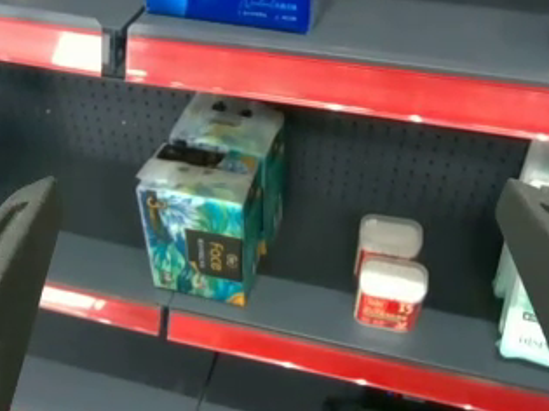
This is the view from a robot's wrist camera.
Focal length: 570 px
Depth estimate for the surface at (x=122, y=0), please. (in meters)
Answer: 0.541 m.
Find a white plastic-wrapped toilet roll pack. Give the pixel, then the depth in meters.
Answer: I don't see the white plastic-wrapped toilet roll pack anywhere in the frame.
Where in the image can you see a green box?
Answer: (x=213, y=197)
